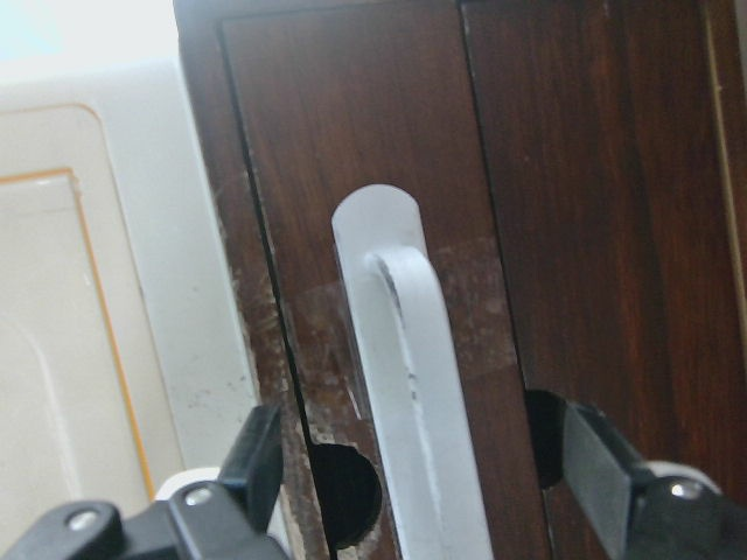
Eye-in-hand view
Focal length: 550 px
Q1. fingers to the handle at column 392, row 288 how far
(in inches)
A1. 1.5 in

